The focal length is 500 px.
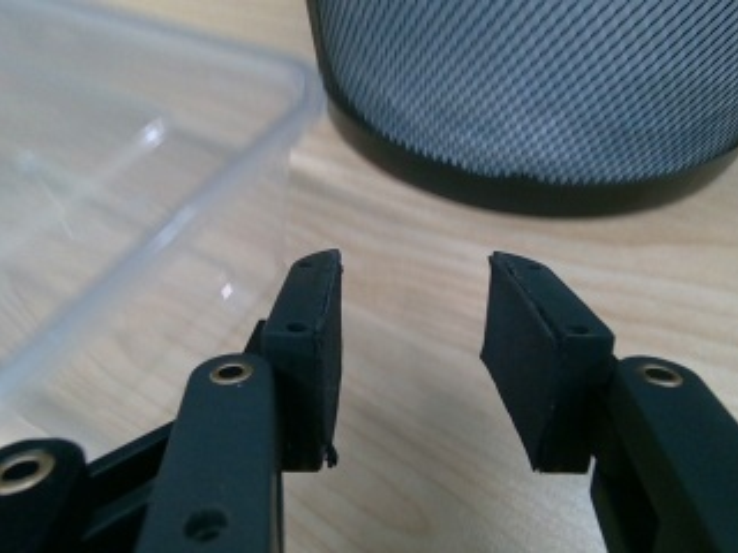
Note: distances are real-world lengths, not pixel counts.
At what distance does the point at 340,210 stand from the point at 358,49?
0.066 metres

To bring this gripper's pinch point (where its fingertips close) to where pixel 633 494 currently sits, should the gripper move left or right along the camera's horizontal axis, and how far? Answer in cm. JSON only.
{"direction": "right", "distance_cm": 2.6}

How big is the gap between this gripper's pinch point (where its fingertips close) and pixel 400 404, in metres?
0.063

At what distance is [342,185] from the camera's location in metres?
0.232

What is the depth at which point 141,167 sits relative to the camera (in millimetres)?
240

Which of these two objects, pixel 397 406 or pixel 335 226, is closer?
pixel 397 406

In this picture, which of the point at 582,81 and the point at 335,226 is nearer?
the point at 582,81

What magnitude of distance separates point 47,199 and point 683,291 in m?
0.275

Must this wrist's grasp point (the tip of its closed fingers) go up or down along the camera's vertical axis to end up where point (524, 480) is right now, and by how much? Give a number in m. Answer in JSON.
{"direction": "down", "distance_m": 0.053}

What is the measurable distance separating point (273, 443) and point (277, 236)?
0.521 feet

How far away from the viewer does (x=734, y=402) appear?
0.161 meters

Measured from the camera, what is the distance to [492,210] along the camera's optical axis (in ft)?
0.708

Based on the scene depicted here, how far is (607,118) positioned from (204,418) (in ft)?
0.559

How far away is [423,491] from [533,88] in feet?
0.453

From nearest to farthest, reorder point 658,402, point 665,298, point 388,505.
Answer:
point 658,402
point 388,505
point 665,298

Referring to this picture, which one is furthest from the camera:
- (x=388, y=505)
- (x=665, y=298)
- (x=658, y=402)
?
(x=665, y=298)

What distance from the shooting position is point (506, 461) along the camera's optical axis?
0.499 ft

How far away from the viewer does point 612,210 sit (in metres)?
0.209

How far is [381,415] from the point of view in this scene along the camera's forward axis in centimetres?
16.3

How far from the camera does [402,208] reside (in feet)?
0.725

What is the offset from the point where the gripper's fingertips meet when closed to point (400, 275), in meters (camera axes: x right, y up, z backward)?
(0.002, 0.009, -0.086)

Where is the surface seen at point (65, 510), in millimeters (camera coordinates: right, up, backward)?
(-32, -25, -52)

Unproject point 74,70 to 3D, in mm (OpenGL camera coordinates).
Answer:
(-174, 123, -297)

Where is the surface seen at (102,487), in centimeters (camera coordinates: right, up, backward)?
(-3.3, -2.6, -6.3)

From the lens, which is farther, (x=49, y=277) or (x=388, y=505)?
(x=49, y=277)

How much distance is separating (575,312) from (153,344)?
0.152m

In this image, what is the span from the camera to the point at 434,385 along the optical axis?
16.9 cm
